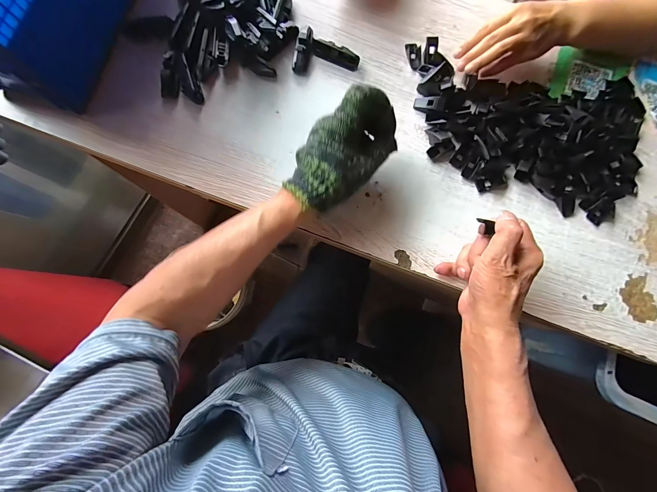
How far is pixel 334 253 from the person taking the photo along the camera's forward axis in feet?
2.04

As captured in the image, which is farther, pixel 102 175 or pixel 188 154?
pixel 102 175

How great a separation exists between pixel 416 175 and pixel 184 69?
35.0 centimetres

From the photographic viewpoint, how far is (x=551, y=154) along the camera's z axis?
1.252 ft

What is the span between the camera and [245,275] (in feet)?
1.09

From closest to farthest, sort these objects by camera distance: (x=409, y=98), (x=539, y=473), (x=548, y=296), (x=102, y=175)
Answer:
(x=539, y=473), (x=548, y=296), (x=409, y=98), (x=102, y=175)

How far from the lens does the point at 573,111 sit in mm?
392

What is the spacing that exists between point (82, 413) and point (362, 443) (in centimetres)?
23.2

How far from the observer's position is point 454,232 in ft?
1.25

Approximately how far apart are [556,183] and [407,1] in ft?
1.16

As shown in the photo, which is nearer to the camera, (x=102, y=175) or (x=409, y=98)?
(x=409, y=98)

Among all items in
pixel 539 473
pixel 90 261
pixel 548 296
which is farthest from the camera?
pixel 90 261

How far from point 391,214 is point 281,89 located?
0.24 m

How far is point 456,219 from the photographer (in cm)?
38.6

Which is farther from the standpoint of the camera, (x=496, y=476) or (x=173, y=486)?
(x=496, y=476)

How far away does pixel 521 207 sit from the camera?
39.0 centimetres

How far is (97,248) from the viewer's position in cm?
122.3

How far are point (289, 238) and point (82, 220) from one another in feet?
2.60

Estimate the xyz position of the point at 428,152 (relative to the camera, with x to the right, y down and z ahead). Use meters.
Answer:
(0.138, -0.129, 0.402)

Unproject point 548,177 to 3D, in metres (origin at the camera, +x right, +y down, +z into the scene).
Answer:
(0.298, -0.092, 0.391)

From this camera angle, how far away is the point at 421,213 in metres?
0.39

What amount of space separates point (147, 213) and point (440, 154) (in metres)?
1.10

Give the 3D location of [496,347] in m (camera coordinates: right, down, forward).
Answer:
(0.165, 0.100, 0.285)
